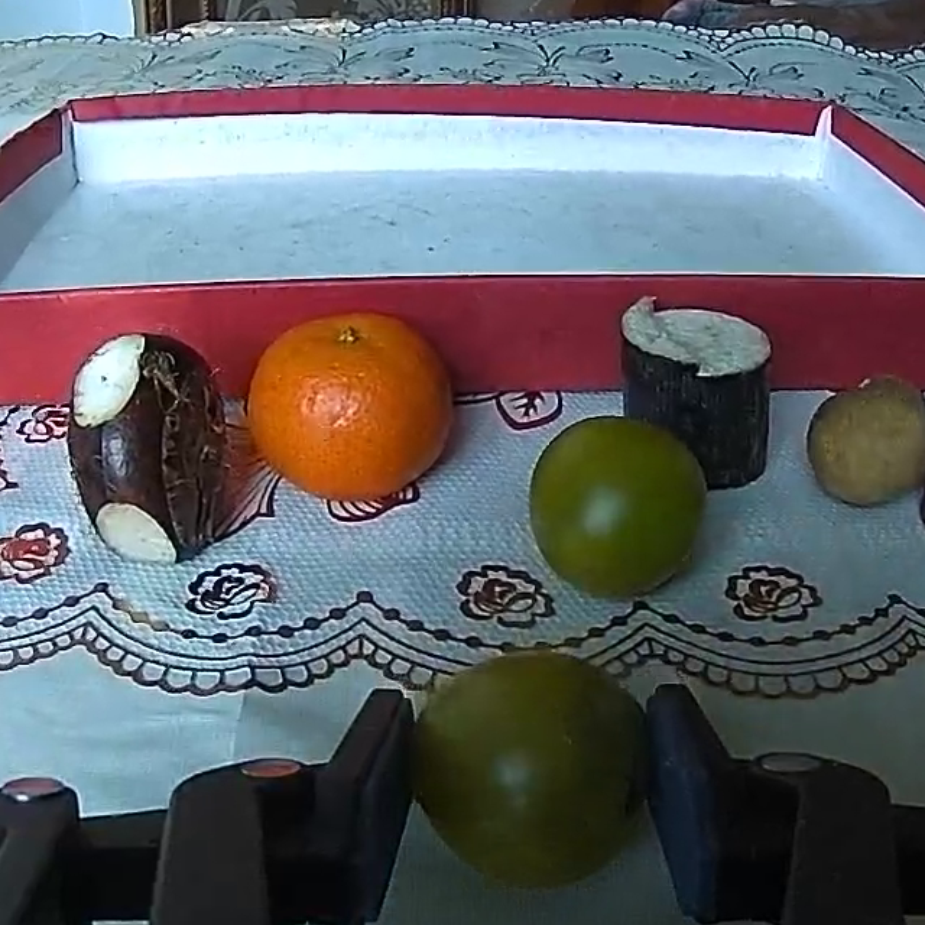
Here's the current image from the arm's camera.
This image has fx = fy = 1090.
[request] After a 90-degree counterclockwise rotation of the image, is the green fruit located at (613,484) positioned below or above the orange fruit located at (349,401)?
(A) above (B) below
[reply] (A)
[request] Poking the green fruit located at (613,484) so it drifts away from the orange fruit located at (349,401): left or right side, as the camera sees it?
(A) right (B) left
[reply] (B)
